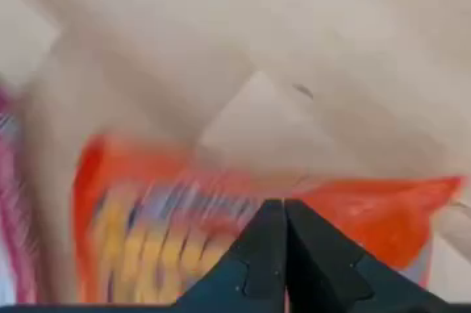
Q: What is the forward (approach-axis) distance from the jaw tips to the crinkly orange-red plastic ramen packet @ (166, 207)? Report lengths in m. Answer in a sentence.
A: The remaining forward travel before the fingers are even with the crinkly orange-red plastic ramen packet @ (166, 207) is 0.064 meters.
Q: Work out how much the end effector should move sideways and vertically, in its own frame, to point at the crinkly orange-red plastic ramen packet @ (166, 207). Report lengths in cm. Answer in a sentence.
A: Move the gripper 4.5 centimeters to the left and 3.4 centimeters down.
